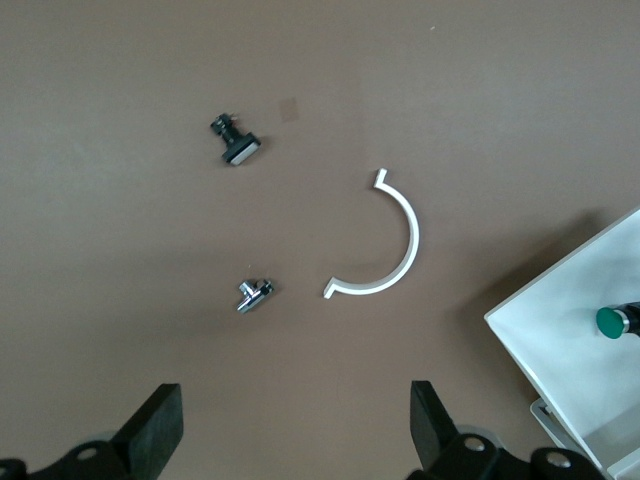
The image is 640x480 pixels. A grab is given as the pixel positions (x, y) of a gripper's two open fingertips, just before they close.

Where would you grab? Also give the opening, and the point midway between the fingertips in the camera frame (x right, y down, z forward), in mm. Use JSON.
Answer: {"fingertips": [[397, 253], [417, 262]], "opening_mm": 32, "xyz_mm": [118, 19, 547]}

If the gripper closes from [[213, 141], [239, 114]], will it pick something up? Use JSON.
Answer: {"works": true}

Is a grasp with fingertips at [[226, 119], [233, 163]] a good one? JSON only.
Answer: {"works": false, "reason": "too_narrow"}

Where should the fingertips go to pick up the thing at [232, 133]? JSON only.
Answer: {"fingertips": [[217, 154], [245, 125]]}

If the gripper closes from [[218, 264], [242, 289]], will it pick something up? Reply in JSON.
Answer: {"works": false, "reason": "finger_hits_object"}

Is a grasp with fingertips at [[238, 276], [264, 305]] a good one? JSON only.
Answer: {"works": true}

